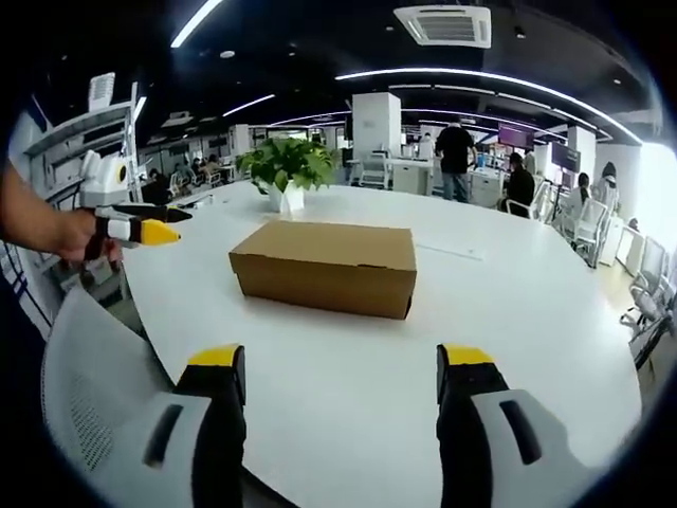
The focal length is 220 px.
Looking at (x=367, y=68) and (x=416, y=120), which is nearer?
(x=367, y=68)

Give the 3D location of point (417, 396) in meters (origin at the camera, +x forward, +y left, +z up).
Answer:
(0.203, -0.089, -0.167)

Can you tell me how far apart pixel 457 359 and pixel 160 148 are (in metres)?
7.369

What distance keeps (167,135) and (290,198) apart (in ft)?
22.251

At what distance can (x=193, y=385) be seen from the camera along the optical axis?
6.2 centimetres

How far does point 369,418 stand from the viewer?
0.184 metres

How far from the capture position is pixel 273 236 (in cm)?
39.6

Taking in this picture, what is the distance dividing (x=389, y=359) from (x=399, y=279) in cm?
10.7

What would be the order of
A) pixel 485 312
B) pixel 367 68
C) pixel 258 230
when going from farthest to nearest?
pixel 367 68
pixel 258 230
pixel 485 312

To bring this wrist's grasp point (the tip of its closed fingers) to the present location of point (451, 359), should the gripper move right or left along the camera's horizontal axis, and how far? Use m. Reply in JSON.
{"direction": "right", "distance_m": 0.036}

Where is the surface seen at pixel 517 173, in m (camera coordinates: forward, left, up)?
(1.888, -2.117, 0.911)

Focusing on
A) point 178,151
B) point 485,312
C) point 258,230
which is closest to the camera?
point 485,312

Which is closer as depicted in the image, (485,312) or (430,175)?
(485,312)

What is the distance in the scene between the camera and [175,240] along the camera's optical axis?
207 mm

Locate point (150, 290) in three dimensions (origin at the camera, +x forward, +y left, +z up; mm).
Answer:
(379, 441, -95)

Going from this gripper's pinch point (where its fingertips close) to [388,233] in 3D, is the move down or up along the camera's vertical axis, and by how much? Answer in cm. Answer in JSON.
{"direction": "up", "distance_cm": 8.5}

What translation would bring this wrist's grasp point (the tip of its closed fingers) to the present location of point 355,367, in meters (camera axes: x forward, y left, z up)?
(0.122, -0.010, -0.091)

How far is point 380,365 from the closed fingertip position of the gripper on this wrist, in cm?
15.7

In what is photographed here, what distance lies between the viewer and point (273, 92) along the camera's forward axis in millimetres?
4341

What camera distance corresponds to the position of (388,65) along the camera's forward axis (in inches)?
120.98

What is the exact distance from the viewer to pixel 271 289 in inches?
14.22

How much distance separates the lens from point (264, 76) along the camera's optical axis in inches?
135.20

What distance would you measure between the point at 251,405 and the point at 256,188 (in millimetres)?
1433

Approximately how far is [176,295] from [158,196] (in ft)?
8.192

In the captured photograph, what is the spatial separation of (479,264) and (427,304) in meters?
0.220

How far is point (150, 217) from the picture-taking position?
0.800 feet

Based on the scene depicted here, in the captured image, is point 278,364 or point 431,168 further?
point 431,168
